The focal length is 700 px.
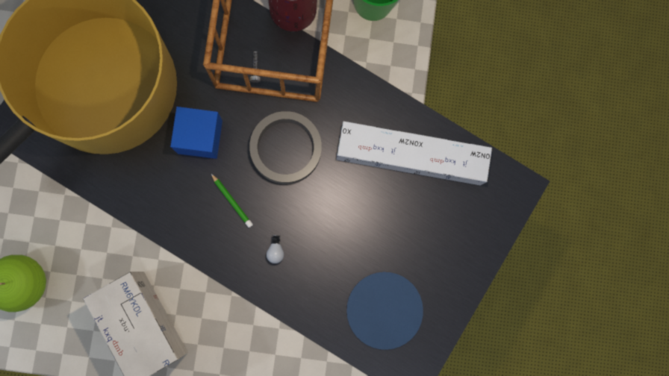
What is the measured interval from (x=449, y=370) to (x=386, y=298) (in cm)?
92.5

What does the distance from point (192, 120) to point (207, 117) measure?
0.020 metres

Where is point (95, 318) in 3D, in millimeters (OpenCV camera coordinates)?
(-291, 158, 852)

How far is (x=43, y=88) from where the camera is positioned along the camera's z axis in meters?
0.954

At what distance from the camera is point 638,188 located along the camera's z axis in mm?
1860

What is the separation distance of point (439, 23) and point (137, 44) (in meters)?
1.104

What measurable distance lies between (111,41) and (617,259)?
1.417 m

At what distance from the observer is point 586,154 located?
186.4cm

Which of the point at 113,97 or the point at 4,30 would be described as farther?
the point at 113,97

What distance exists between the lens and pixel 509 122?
1.866m

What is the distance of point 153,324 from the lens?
85.4 cm

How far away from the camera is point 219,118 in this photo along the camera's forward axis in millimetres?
937

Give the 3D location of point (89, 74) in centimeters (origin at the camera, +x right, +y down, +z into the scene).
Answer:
(-33.5, -15.6, 96.0)

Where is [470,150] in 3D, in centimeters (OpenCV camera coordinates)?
(18.2, -5.0, 93.4)

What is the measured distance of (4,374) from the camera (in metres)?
1.734

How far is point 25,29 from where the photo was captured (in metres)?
0.889

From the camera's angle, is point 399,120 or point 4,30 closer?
point 4,30

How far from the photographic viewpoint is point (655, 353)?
1.809m

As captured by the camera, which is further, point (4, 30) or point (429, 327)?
point (429, 327)

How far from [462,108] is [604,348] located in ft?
2.369

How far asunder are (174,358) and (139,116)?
0.297 metres
